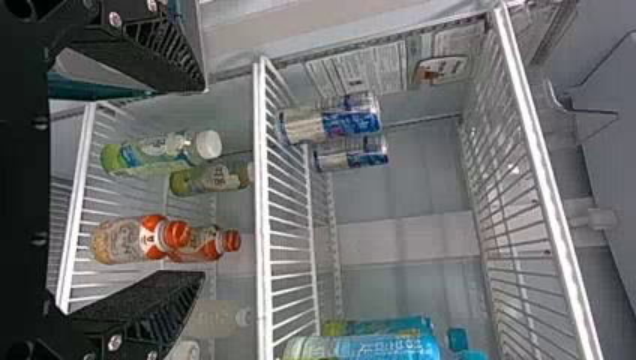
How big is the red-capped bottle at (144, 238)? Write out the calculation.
True size ≈ 13.4 cm
Opposite edges: (91, 244), (189, 233)
Apparent size = √((189 − 91)² + (244 − 233)²) = 99 px
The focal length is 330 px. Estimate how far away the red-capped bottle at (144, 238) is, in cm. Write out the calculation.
Depth = focal length × true size / apparent size = 330 × 13.4 / 99 = 44.7 cm
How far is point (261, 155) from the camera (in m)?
0.38
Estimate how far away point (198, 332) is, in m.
0.52
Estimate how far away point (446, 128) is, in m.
0.67
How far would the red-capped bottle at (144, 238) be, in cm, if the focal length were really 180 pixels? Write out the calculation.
Depth = focal length × true size / apparent size = 180 × 13.4 / 99 = 24.4 cm
